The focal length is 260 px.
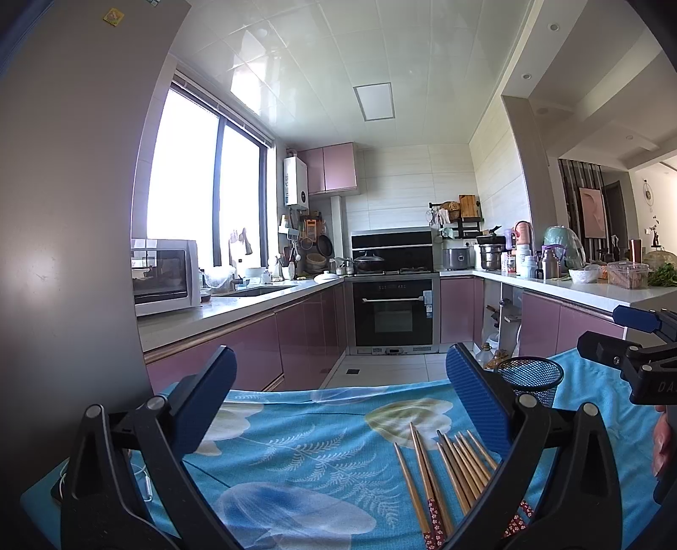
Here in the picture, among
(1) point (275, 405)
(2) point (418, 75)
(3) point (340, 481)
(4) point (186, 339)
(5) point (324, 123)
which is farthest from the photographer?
(5) point (324, 123)

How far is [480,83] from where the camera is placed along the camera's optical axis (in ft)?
4.655

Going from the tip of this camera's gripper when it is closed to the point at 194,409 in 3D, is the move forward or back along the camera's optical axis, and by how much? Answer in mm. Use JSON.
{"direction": "back", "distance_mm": 63}

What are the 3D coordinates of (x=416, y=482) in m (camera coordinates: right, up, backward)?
(0.078, -0.214, -0.194)

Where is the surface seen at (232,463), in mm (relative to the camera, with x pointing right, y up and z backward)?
(-127, -223, -227)

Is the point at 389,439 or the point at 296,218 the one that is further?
the point at 296,218

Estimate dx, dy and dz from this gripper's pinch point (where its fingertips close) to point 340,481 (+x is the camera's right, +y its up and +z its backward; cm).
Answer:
(0.0, -18.3, -7.9)

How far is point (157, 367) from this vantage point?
493 mm

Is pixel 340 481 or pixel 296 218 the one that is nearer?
pixel 340 481

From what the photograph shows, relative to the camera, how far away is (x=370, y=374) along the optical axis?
2.040m

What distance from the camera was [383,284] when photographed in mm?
2420

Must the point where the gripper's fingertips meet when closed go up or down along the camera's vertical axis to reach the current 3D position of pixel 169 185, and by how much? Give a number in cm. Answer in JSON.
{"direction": "up", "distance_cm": 55.6}

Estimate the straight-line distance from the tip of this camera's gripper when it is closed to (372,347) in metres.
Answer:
2.469

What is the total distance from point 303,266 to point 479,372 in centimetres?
277.6

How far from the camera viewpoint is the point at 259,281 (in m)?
2.048

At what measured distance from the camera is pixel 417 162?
9.159 ft

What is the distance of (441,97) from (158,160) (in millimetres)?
2167

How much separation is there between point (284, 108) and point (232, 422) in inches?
91.46

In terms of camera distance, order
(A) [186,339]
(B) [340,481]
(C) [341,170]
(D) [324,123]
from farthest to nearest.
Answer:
(C) [341,170], (D) [324,123], (A) [186,339], (B) [340,481]

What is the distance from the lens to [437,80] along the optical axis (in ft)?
4.894

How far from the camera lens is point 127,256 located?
0.369 meters

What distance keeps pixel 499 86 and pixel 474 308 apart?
1997 millimetres

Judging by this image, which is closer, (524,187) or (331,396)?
(331,396)

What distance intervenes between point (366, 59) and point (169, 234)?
169.4 cm

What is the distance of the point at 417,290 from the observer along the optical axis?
2.338 m

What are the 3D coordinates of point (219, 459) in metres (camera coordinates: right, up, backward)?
(-0.146, -0.223, -0.229)

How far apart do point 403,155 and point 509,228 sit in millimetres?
1542
